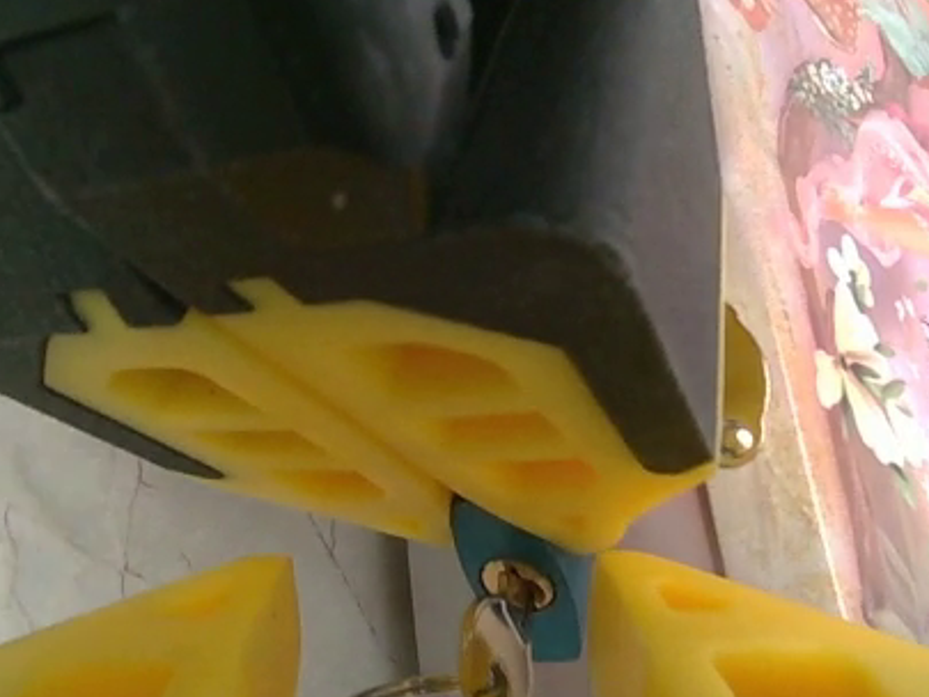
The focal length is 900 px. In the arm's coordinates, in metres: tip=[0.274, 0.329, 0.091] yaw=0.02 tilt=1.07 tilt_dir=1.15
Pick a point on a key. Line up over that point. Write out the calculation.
Key: at (494, 645)
Going straight down, the gripper lands at: (444, 602)
Gap right in the picture ≈ 0.005 m
Gap up in the picture ≈ -0.005 m
Picture right, in the arm's axes = (cos(yaw), sin(yaw)) = (cos(0.02), sin(0.02)) = (1.000, 0.020)
Picture up, in the arm's axes = (-sin(yaw), cos(yaw)) = (-0.020, 1.000)
Move = gap right · picture right + gap up · picture up = 0.005 · (1.000, 0.020) + (-0.005) · (-0.020, 1.000) = (0.005, -0.005) m
Target = tip + move = (0.274, 0.329) + (0.005, -0.005) = (0.279, 0.324) m
Length of the move = √(0.005² + (-0.005)²) = 0.007 m
Lined up before the move (within 0.02 m)? 0.007 < 0.02, so yes
